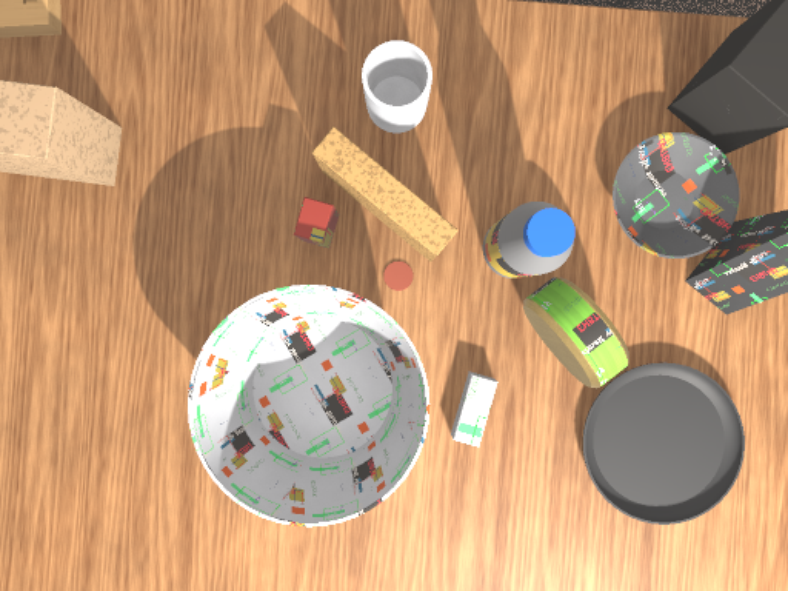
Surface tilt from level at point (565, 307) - 37 degrees
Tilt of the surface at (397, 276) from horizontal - 0 degrees
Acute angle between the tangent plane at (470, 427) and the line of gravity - 90 degrees
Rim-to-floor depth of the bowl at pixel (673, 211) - 0.8 inches
